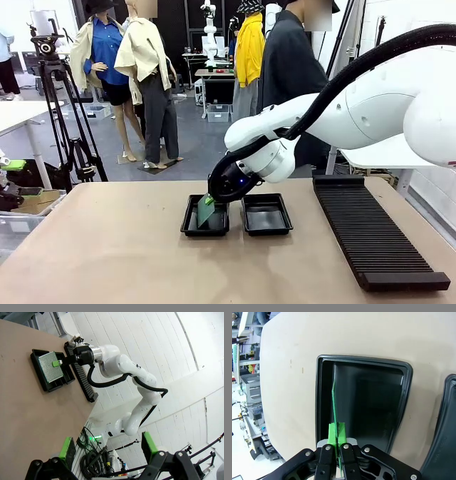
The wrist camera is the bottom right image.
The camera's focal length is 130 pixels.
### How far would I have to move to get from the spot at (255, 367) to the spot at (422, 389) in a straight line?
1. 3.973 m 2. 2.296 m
1

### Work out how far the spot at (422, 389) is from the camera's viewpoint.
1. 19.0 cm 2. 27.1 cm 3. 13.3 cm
3

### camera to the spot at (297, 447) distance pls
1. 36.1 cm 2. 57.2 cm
1

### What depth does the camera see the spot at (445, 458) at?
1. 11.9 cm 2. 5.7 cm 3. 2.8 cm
1

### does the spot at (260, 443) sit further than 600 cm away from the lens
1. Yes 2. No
2

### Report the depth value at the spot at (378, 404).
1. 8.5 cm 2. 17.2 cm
2

